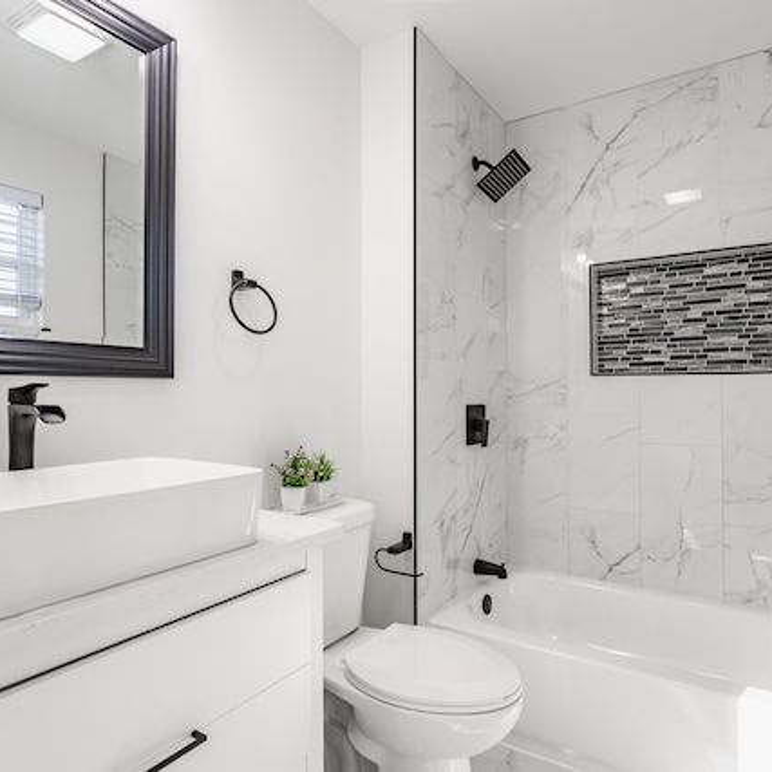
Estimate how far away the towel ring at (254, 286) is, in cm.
168.3
